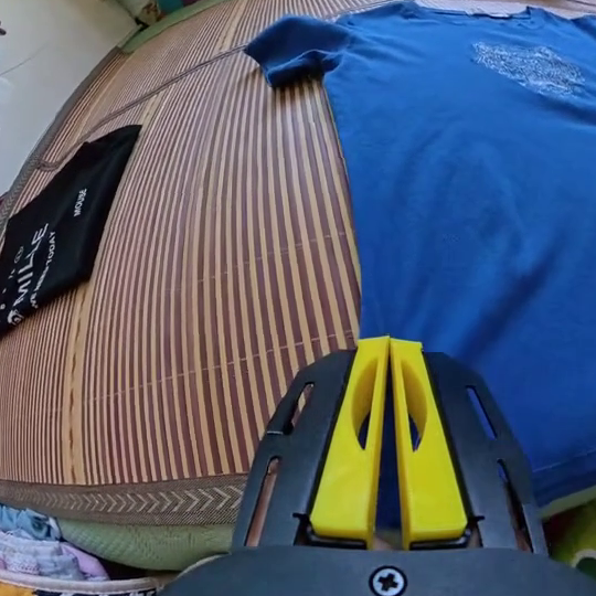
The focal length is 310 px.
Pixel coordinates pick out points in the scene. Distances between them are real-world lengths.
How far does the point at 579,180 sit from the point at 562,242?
91 millimetres

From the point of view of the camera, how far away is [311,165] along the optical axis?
1.114ft

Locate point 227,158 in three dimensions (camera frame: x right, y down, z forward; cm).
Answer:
(-10.1, -18.8, 40.9)

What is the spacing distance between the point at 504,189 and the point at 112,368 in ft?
1.49

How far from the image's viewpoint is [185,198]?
15.86 inches

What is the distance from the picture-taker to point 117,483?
0.898ft

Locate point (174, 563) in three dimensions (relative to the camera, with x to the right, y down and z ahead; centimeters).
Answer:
(-16.1, 28.1, 26.0)

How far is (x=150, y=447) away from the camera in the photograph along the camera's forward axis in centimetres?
27.6

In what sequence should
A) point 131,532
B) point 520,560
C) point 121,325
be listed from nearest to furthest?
point 520,560
point 131,532
point 121,325

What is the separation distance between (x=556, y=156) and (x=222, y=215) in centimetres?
37.4

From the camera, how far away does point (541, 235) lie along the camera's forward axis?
0.21 m

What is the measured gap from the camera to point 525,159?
0.800 feet

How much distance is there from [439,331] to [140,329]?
0.31m

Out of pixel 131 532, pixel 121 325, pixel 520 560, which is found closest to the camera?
pixel 520 560

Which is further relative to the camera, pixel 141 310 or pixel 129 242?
pixel 129 242

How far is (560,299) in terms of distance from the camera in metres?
0.19

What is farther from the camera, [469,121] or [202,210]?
[202,210]

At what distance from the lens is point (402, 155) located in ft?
0.96

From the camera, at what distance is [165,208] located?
0.41 m

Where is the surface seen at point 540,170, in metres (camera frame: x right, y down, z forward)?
(0.228, -0.139, 0.234)

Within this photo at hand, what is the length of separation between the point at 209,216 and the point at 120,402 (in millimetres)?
230

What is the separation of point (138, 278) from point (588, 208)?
0.50m

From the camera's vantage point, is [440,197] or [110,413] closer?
[440,197]
